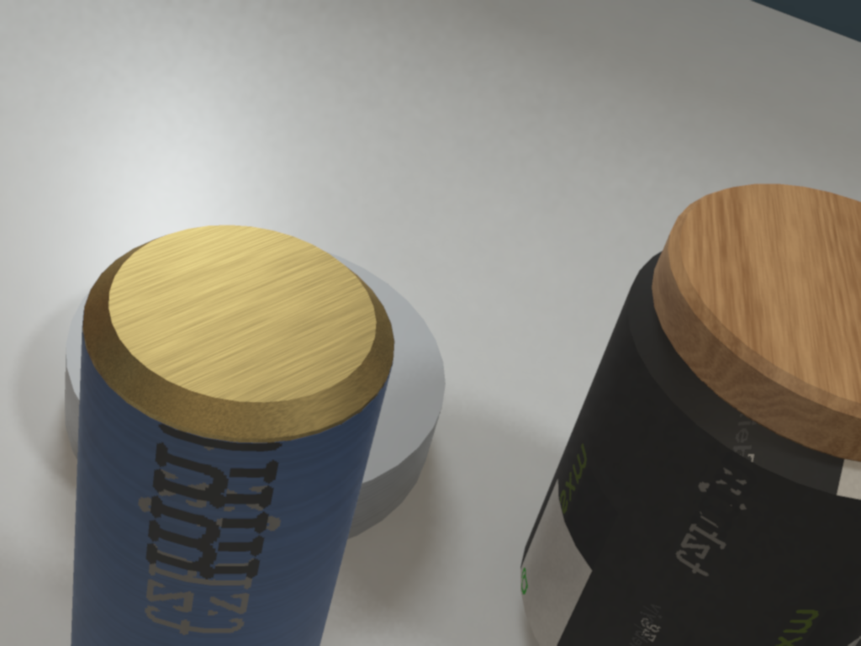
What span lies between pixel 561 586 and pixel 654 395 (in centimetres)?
7.0

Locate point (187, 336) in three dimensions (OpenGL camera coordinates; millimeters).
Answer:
(-39, -2, -203)

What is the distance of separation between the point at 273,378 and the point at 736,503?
113 millimetres

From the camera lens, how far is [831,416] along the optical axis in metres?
0.245

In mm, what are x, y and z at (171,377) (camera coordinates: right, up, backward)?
(-41, -8, -195)

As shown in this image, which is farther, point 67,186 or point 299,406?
point 67,186

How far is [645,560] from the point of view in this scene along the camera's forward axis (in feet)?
0.936

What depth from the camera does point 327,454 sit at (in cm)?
20.5

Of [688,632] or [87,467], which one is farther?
[688,632]

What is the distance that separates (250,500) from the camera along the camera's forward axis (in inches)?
8.04

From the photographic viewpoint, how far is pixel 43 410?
0.362 m

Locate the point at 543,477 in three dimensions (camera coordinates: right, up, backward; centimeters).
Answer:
(3.5, -4.7, -38.3)

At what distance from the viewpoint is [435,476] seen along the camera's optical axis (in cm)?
37.4

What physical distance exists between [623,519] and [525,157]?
0.849 ft

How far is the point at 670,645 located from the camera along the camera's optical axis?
293 millimetres

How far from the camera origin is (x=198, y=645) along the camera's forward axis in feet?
0.754

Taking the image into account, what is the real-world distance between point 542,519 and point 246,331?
147mm

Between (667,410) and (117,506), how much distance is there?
11.7 cm

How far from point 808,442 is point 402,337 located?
157 mm

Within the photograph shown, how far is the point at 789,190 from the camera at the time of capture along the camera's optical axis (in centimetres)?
29.9

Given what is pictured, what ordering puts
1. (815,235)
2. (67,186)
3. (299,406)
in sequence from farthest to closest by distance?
(67,186) > (815,235) > (299,406)

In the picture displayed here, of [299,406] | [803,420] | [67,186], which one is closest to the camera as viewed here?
[299,406]
